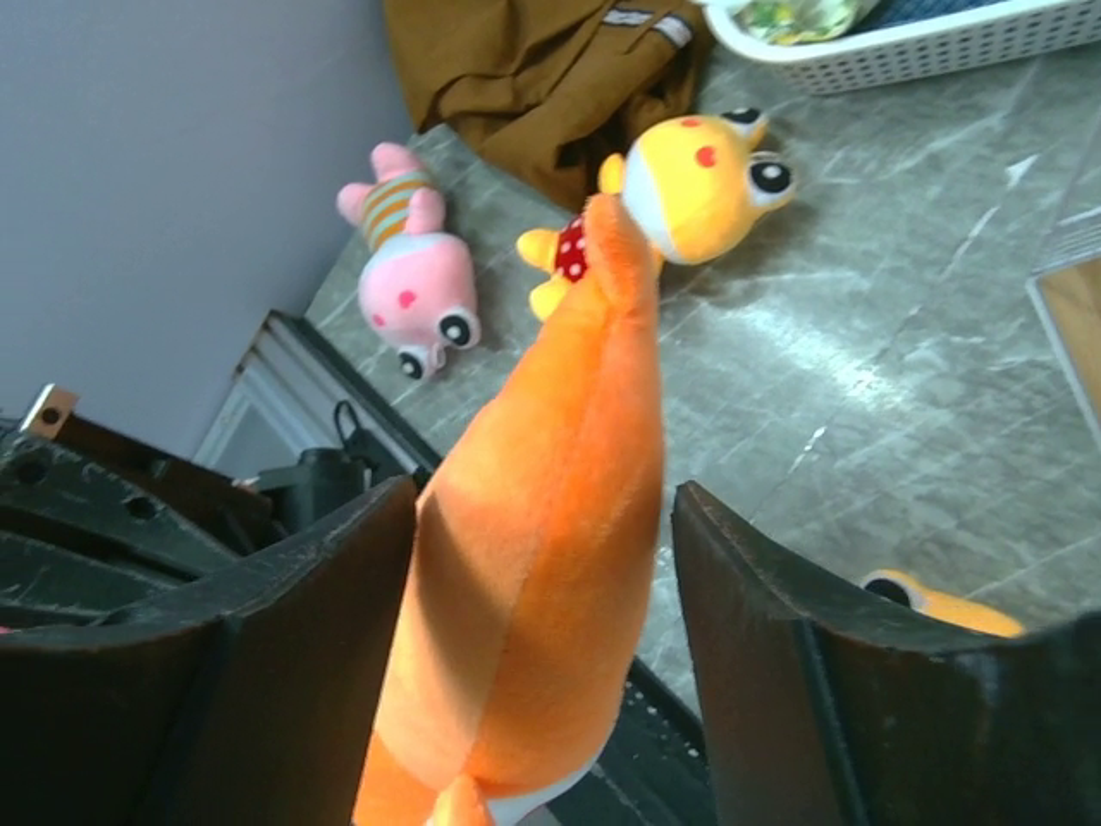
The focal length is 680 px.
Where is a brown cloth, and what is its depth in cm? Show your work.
Location: (547, 86)
Edges: (408, 105), (690, 105)
Size in pixels = 690 - 408 = 282 px
Real size ~ 24.7 cm
Depth = focal length * real size / size in pixels = 680 * 24.7 / 282 = 59.6 cm
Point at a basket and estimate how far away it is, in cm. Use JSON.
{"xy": [1010, 30], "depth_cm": 39.1}
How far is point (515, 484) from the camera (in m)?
0.13
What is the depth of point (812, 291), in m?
0.48
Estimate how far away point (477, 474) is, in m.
0.13
